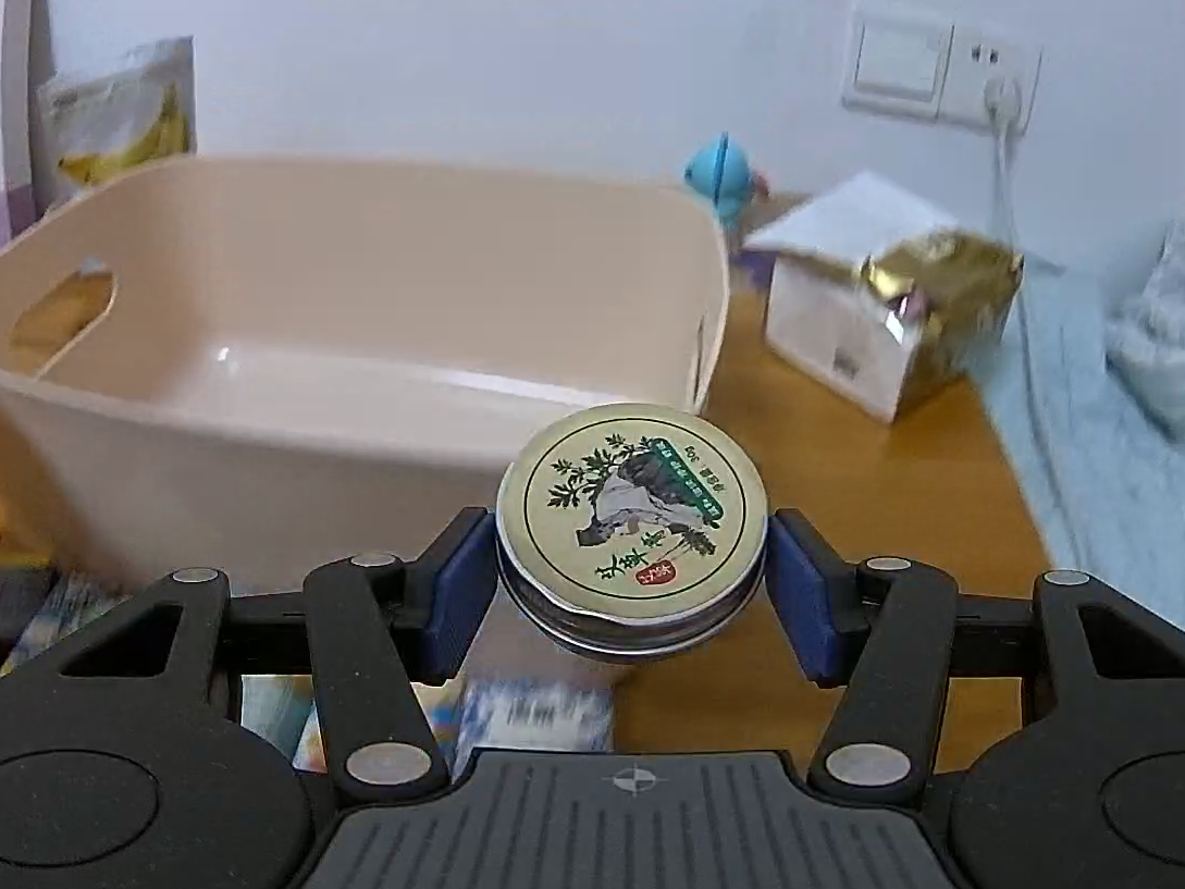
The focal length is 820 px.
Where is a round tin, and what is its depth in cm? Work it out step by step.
Position in the image: (631, 519)
Edges: (497, 533), (765, 533)
Size in the image = 765 − 497 = 268 px
Real size ≈ 4.3 cm
Distance = focal length × real size / size in the image = 820 × 4.3 / 268 = 13.2 cm
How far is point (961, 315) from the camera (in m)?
0.415
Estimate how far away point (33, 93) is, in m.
0.670
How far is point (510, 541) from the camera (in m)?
0.125
